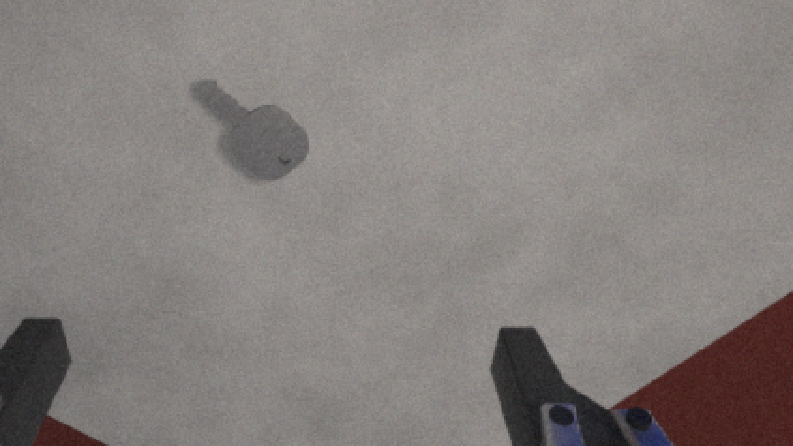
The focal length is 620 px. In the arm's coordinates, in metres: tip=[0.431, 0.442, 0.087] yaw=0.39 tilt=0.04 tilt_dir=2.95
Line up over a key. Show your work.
Key: pixel (259, 133)
Where the gripper would land: (307, 166)
Offset right in the image ≈ -0.017 m
Offset up in the image ≈ 0.014 m
Image right, in the arm's axes = (cos(yaw), sin(yaw)) = (cos(0.39), sin(0.39)) = (0.925, 0.380)
Image up, in the arm's axes = (-sin(yaw), cos(yaw)) = (-0.380, 0.925)
Move = offset right * image right + offset up * image up = -0.017 * (0.925, 0.380) + 0.014 * (-0.380, 0.925) = (-0.021, 0.006) m
New position = tip + move = (0.431, 0.442) + (-0.021, 0.006) = (0.410, 0.448) m
Length of the move = sqrt((-0.021)^2 + 0.006^2) = 0.022 m
Already lined up (within 0.02 m)? 0.022 >= 0.02, so no
